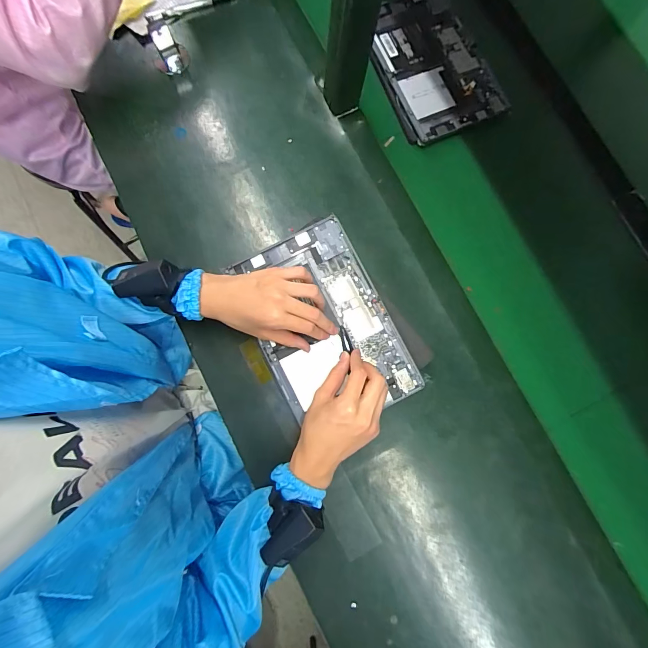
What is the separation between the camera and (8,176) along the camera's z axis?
139.2 centimetres

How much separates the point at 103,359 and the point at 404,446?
0.375m

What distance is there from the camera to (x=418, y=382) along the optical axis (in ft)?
1.414

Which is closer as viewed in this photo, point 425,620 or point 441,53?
point 425,620

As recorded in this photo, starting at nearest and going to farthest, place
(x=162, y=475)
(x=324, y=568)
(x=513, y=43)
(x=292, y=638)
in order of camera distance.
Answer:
(x=162, y=475)
(x=324, y=568)
(x=513, y=43)
(x=292, y=638)

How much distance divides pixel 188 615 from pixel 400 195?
585 millimetres

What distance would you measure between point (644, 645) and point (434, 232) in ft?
2.050

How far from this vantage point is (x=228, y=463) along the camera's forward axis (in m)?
0.507

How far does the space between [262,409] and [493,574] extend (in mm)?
376

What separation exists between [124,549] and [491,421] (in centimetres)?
43.9

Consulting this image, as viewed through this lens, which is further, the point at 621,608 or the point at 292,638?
the point at 292,638

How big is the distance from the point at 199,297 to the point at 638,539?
672 millimetres

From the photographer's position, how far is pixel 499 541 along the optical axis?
450 millimetres

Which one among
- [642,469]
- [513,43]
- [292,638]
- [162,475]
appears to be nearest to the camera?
[162,475]

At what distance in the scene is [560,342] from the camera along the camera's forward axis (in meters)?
0.514

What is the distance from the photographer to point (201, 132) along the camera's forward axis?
53.1cm

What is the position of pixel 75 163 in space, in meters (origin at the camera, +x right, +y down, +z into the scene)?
(-0.544, -0.350, 0.739)

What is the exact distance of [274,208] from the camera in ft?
1.665

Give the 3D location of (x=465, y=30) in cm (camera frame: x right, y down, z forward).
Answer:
(23.7, -49.2, 56.7)

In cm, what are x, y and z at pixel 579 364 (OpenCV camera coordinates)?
(38.7, 6.1, 51.4)

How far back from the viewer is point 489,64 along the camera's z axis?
1.851 ft

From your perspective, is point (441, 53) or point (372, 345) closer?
point (372, 345)

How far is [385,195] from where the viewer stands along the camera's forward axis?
1.700 ft
